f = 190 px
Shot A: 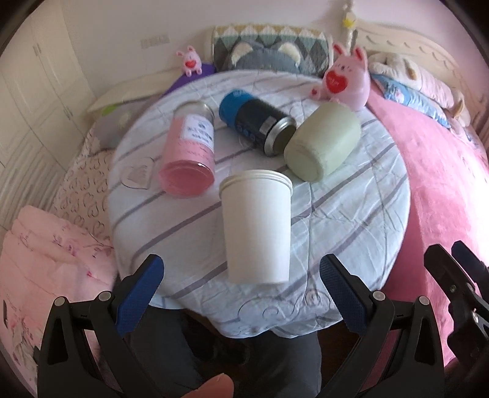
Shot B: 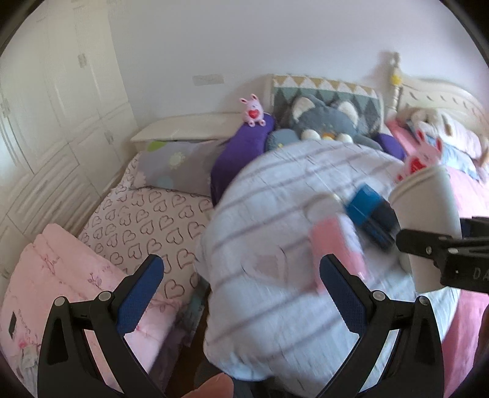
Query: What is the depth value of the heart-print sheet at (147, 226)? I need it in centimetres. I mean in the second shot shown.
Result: 90 cm
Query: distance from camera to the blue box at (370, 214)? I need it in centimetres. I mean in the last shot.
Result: 24 cm
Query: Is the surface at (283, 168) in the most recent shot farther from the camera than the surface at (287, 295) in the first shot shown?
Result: yes
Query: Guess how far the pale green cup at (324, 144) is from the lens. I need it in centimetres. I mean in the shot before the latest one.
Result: 19 cm
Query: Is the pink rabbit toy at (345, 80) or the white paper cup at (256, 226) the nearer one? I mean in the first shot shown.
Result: the white paper cup
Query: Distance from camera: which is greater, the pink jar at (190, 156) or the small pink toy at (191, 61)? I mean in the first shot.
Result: the small pink toy
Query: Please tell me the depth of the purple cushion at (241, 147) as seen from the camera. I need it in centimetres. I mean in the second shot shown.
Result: 77 cm
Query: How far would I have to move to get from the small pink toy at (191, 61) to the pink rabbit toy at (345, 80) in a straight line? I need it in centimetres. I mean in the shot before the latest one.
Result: 81 cm
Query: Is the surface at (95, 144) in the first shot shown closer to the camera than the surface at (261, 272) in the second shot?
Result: no
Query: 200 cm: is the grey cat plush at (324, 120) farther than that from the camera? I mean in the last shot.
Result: no
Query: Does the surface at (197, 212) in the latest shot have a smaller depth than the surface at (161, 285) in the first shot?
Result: no
